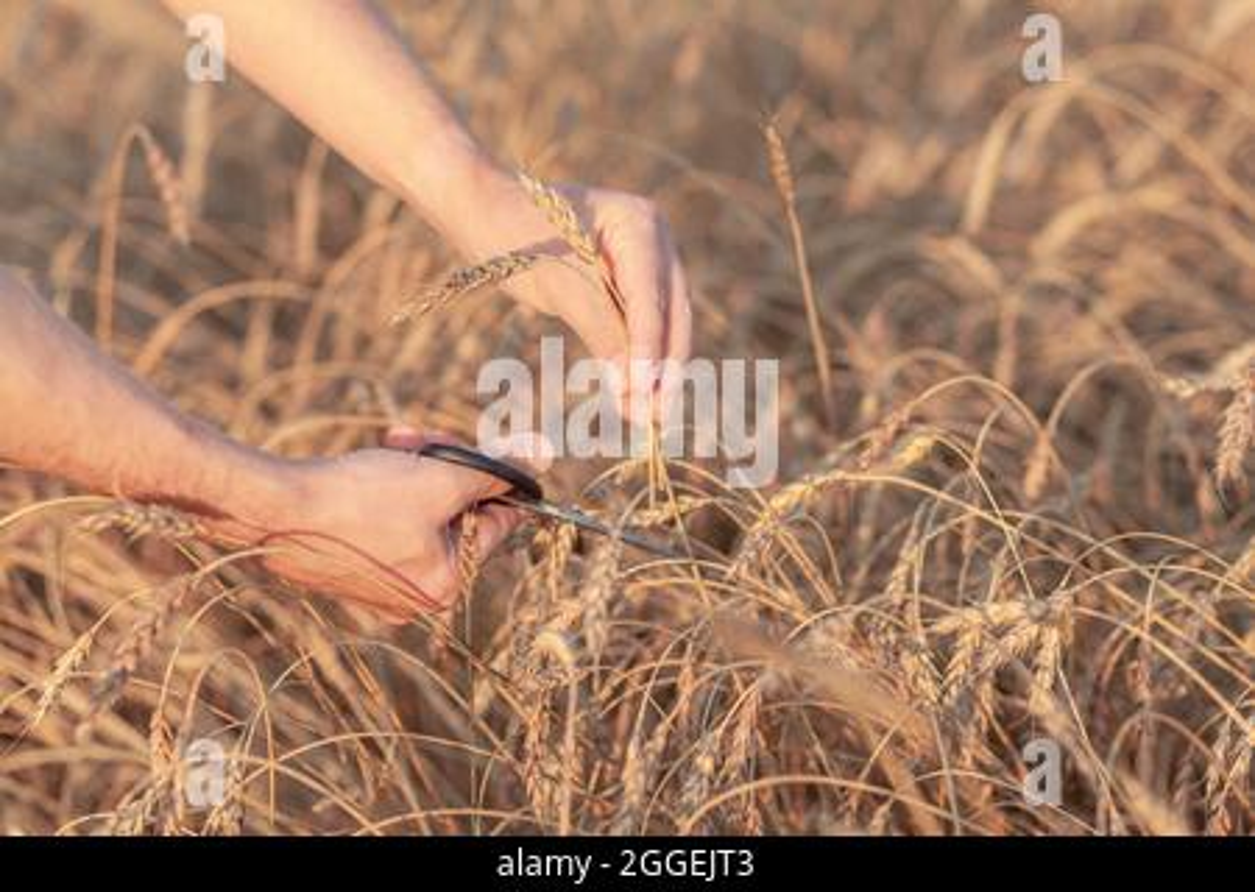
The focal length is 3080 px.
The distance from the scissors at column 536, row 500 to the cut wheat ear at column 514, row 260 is 0.15 m.
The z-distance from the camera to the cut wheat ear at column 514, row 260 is 1.29 m.
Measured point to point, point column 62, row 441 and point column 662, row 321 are 0.29 m apart.
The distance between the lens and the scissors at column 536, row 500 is 1.40 m.
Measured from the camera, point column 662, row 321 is 1.41 m away.
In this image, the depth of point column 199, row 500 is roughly 1.32 m.
